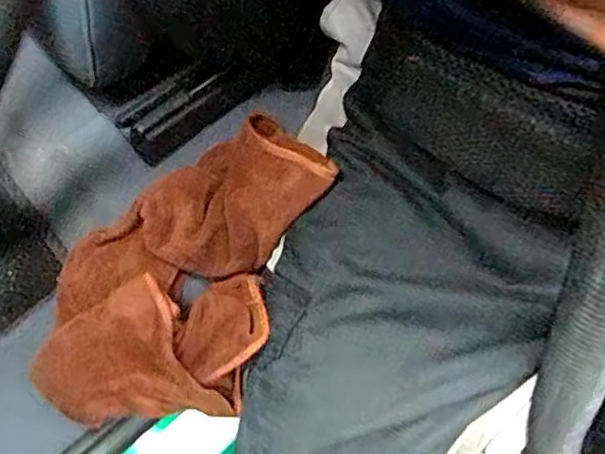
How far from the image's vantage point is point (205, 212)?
1.393ft

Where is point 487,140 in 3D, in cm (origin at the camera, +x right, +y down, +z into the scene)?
(10.6, -5.1, 35.9)

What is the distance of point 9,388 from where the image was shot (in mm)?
406

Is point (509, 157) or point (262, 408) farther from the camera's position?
point (262, 408)

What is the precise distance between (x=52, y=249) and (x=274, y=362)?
24.1cm

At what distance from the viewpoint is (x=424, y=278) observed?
1.297 ft

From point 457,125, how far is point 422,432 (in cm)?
19.8

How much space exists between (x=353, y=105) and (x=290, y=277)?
0.128 metres

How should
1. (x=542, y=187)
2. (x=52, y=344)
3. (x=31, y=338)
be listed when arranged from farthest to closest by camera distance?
(x=31, y=338) → (x=52, y=344) → (x=542, y=187)

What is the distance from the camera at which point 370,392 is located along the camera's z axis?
1.294ft

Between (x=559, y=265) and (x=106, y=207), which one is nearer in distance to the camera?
(x=559, y=265)

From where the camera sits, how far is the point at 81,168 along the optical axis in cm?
51.2

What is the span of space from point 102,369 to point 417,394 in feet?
0.677

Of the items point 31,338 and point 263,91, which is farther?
point 263,91

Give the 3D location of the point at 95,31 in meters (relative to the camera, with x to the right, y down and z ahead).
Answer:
(-0.158, -0.150, 0.416)

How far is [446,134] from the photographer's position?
37.8 cm

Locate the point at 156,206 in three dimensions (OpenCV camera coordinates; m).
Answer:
(-0.107, -0.015, 0.411)

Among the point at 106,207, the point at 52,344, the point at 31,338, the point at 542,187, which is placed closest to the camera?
the point at 542,187

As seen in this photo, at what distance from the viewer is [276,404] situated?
0.388 m

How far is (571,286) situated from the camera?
344 mm

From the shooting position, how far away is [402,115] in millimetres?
394

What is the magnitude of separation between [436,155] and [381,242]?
0.067 metres

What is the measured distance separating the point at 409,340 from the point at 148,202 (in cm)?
20.3
